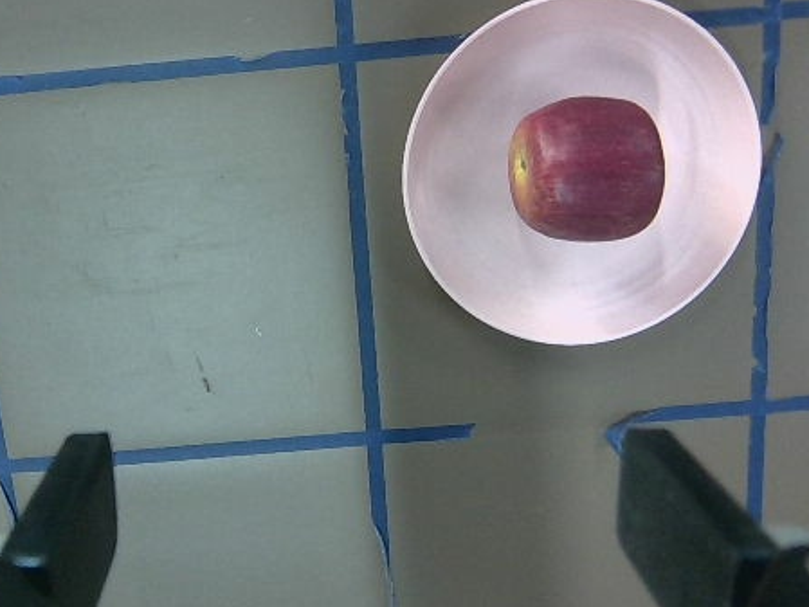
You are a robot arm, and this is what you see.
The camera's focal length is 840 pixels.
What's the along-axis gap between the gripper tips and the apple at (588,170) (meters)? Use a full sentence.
Counting only the direction the gripper points, the apple at (588,170) is ahead of the jaw tips by 0.26 meters.

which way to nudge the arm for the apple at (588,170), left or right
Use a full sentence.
Measured against the claw, the apple at (588,170) lies right.

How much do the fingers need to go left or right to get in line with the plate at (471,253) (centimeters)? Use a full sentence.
Compared with the fingertips, the plate at (471,253) sits off to the side by 8 centimeters to the right.

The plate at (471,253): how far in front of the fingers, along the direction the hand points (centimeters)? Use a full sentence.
The fingertips would draw even with the plate at (471,253) after a forward move of 33 centimeters.

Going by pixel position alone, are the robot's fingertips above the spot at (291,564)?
Yes.

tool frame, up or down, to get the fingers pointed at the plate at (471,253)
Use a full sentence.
In the gripper frame, the vertical direction toward the plate at (471,253) is down.

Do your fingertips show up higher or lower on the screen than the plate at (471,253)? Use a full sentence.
In the image, the fingertips appear lower than the plate at (471,253).

